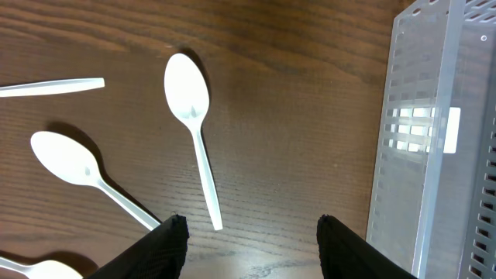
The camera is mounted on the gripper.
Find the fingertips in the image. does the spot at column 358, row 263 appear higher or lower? The spot at column 358, row 263 is lower in the image.
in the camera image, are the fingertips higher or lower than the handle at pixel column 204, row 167 The fingertips are lower in the camera image.
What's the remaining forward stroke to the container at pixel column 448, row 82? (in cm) 8.8 cm ahead.
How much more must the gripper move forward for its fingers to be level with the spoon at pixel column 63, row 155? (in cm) 12.6 cm from the fingertips.
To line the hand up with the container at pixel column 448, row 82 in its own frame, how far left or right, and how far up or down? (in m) The alignment correction needed for the container at pixel column 448, row 82 in the tool frame is 0.127 m right and 0.035 m up.
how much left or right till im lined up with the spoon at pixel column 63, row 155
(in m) 0.170 m left, approximately.
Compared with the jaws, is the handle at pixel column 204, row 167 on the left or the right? Looks like left.
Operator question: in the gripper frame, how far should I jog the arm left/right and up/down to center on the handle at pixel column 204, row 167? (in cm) To center the handle at pixel column 204, row 167 on the tool axis, the gripper moves 4.4 cm left and 5.8 cm down.
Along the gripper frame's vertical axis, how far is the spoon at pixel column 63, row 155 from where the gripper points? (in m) The TCP, moving up or down in gripper coordinates to center on the spoon at pixel column 63, row 155, needs to go 0.040 m down.
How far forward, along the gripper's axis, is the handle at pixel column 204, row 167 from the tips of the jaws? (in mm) 135 mm from the fingertips.
